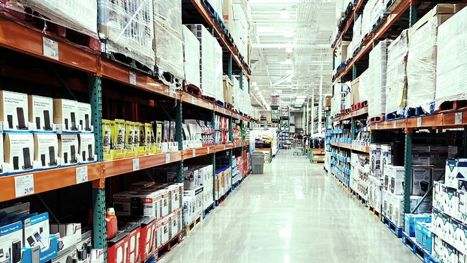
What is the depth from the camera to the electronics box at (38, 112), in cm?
206.6
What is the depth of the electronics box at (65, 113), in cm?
228.3
